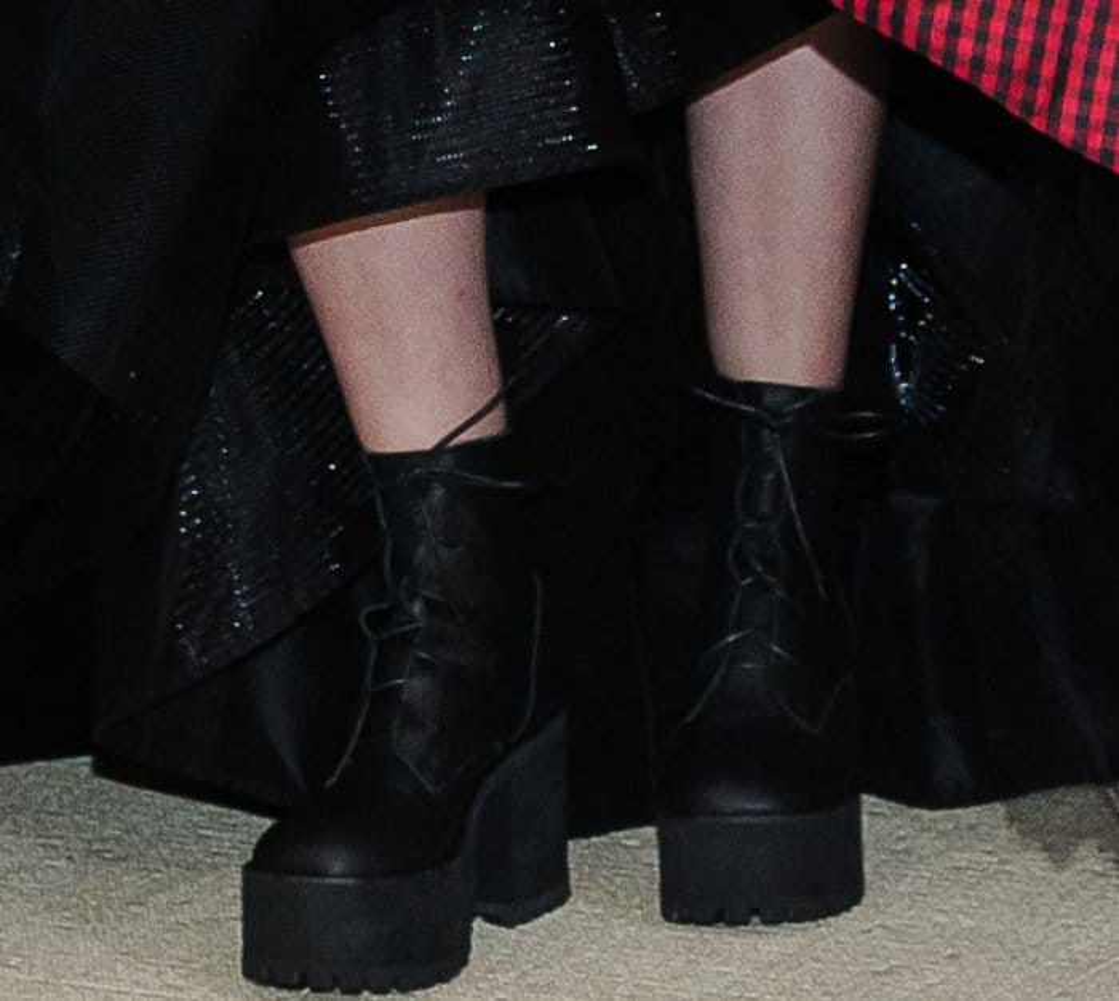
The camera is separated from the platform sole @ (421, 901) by 1.56 m.
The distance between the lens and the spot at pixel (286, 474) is 1.73 m.
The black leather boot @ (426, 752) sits 1.62 m from the camera.
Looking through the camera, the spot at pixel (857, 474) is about 1.80 m away.
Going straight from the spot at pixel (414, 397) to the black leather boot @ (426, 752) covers 0.17 m.
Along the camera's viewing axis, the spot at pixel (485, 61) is 1.55 m out.
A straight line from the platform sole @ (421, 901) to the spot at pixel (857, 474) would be 0.37 m long.
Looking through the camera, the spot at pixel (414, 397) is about 1.62 m away.
